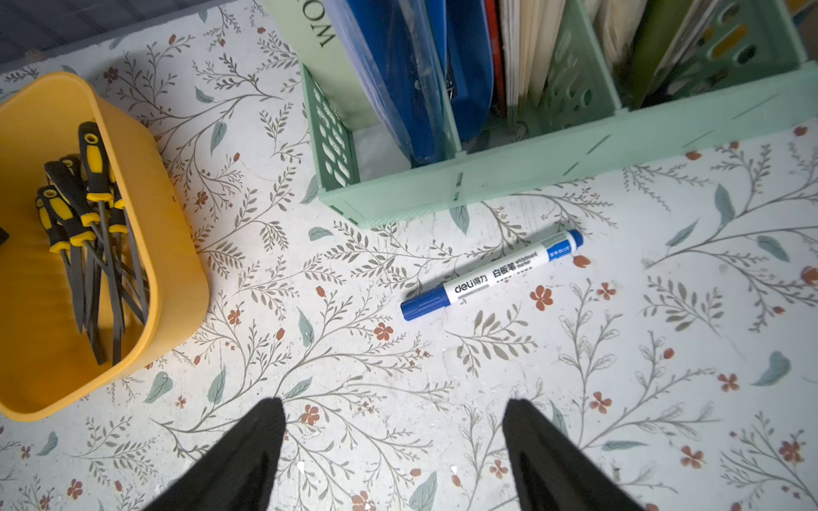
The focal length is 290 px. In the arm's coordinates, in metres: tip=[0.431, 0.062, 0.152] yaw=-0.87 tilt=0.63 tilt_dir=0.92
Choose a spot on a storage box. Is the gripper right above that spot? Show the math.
Storage box: at (168, 247)
Spot straight below the gripper: (425, 344)
Error right in the picture ≈ -0.213 m
Error up in the picture ≈ 0.072 m
Picture right, in the arm's axes = (cos(yaw), sin(yaw)) = (cos(-0.87), sin(-0.87)) = (0.645, -0.764)
Picture up, in the arm's axes = (-sin(yaw), cos(yaw)) = (0.764, 0.645)
Move = error right × picture right + error up × picture up = -0.213 × (0.645, -0.764) + 0.072 × (0.764, 0.645) = (-0.082, 0.209) m
Target = tip + move = (0.431, 0.062) + (-0.082, 0.209) = (0.349, 0.271) m
Length of the move = √((-0.082)² + 0.209²) = 0.225 m
Lined up (within 0.02 m)? 0.225 ≥ 0.02, so no
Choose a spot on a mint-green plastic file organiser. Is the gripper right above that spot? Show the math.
Mint-green plastic file organiser: at (575, 163)
Spot straight below the gripper: (425, 344)
Error right in the picture ≈ 0.105 m
Error up in the picture ≈ 0.121 m
Picture right, in the arm's axes = (cos(yaw), sin(yaw)) = (cos(-0.87), sin(-0.87)) = (0.645, -0.764)
Picture up, in the arm's axes = (-sin(yaw), cos(yaw)) = (0.764, 0.645)
Move = error right × picture right + error up × picture up = 0.105 × (0.645, -0.764) + 0.121 × (0.764, 0.645) = (0.160, -0.002) m
Target = tip + move = (0.431, 0.062) + (0.160, -0.002) = (0.591, 0.060) m
Length of the move = √(0.160² + (-0.002)²) = 0.160 m
Lined up (within 0.02 m)? 0.160 ≥ 0.02, so no
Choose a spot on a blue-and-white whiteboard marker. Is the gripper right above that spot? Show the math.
Blue-and-white whiteboard marker: at (491, 274)
Spot straight below the gripper: (425, 344)
Error right in the picture ≈ 0.052 m
Error up in the picture ≈ 0.053 m
Picture right, in the arm's axes = (cos(yaw), sin(yaw)) = (cos(-0.87), sin(-0.87)) = (0.645, -0.764)
Picture up, in the arm's axes = (-sin(yaw), cos(yaw)) = (0.764, 0.645)
Move = error right × picture right + error up × picture up = 0.052 × (0.645, -0.764) + 0.053 × (0.764, 0.645) = (0.074, -0.006) m
Target = tip + move = (0.431, 0.062) + (0.074, -0.006) = (0.505, 0.056) m
Length of the move = √(0.074² + (-0.006)²) = 0.074 m
Lined up (within 0.02 m)? 0.074 ≥ 0.02, so no
